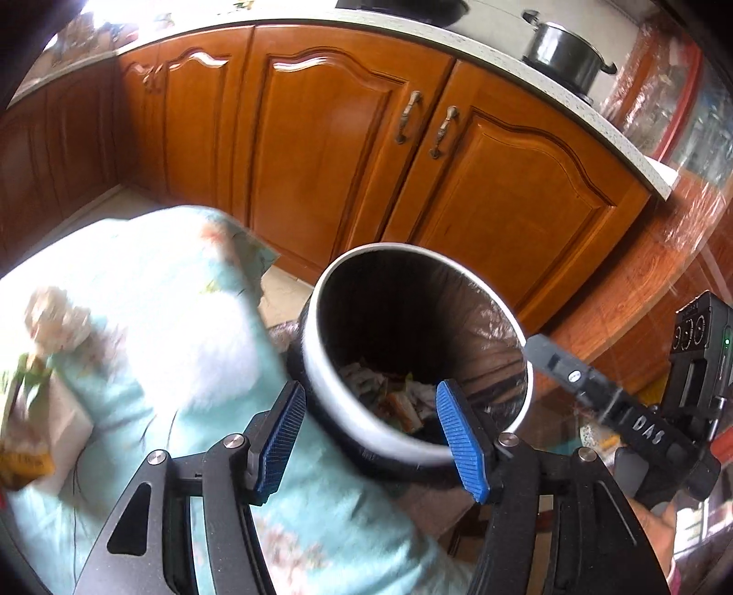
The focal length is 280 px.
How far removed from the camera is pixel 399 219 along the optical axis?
22.42 inches

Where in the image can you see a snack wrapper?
[23, 440]

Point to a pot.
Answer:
[564, 51]

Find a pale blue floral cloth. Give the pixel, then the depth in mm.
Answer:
(151,330), 167 mm

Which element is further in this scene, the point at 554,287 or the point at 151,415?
the point at 554,287

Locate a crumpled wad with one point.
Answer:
(55,316)

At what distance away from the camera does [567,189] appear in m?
0.382

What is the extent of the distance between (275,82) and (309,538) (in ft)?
2.357

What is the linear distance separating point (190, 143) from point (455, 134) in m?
0.745

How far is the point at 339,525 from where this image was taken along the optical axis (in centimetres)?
13.1

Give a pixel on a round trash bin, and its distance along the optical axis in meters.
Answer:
(321, 394), 0.169 meters

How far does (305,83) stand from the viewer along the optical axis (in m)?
0.420

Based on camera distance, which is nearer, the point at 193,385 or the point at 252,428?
the point at 252,428

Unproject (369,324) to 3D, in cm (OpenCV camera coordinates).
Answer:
(-0.2, 1.3, 30.3)

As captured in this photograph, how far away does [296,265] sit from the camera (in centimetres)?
77.6

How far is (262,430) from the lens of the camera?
0.264 feet

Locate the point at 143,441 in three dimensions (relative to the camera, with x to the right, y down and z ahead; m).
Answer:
(-0.142, 0.081, 0.120)

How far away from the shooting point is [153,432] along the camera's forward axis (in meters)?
0.126

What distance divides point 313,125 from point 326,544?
0.641m

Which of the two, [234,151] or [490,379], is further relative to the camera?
[234,151]

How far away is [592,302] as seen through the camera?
547mm

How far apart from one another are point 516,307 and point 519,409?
18.10 inches
